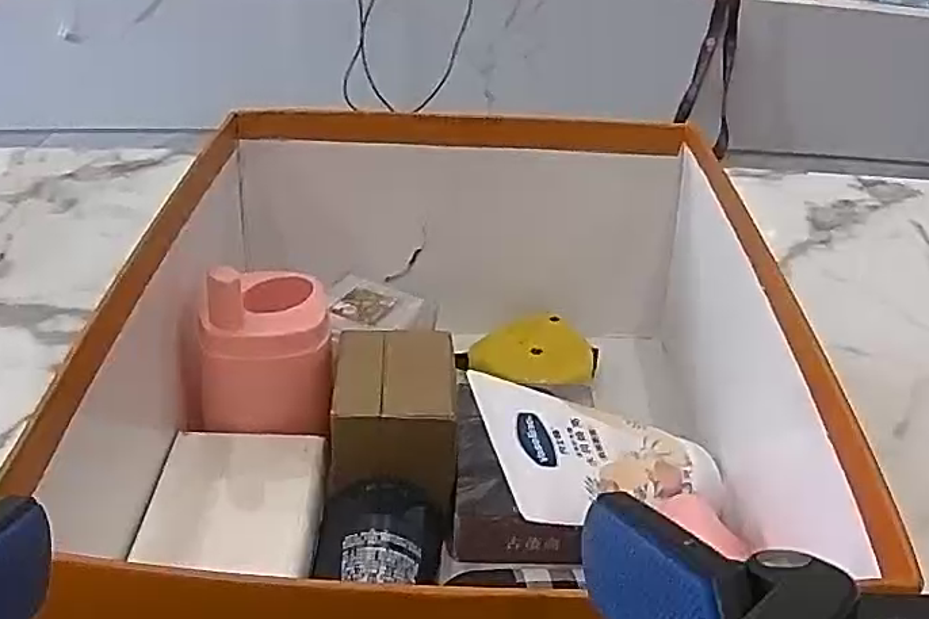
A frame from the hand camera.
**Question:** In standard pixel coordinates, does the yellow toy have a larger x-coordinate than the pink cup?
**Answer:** Yes.

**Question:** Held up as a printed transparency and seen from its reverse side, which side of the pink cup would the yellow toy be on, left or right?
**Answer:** Left.

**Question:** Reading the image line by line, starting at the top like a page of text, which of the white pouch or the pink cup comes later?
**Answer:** The white pouch.

